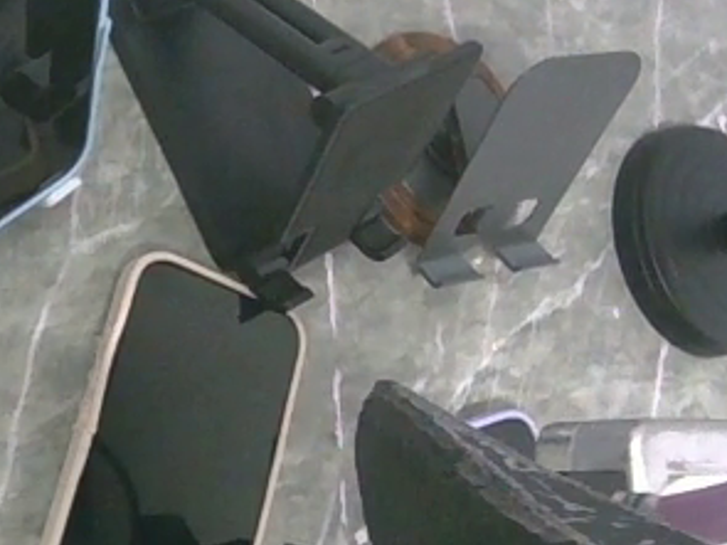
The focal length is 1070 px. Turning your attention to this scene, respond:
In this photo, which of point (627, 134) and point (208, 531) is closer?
point (208, 531)

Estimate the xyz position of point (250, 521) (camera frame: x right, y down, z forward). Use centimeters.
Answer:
(-4.0, 8.6, 37.2)

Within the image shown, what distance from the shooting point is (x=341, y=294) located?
430 mm

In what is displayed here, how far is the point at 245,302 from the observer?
391 millimetres

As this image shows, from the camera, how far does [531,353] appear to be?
49.0 centimetres

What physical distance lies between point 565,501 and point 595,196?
44.4 centimetres

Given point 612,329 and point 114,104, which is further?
point 612,329

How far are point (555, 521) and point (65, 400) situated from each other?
0.276m

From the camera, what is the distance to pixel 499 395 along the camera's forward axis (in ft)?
1.552

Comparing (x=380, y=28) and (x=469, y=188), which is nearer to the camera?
(x=469, y=188)

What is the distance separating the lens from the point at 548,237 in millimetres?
510

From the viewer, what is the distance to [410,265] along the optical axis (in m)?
0.455

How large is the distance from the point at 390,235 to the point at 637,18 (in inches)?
8.79

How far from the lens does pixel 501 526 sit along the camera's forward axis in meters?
0.099

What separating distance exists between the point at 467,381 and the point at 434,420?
34.4 cm

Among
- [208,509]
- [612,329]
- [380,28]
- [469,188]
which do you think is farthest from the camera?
[612,329]

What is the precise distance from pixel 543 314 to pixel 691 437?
27.4 cm

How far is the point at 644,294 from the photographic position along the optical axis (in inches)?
21.11

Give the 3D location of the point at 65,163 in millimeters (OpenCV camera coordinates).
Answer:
(-96, -35, 334)

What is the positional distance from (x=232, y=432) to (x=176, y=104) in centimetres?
12.0

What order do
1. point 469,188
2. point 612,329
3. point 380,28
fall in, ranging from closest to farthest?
point 469,188 → point 380,28 → point 612,329

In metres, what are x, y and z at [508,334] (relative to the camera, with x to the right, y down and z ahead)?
(0.058, 0.026, 0.483)

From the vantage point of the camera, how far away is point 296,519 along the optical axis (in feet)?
1.308
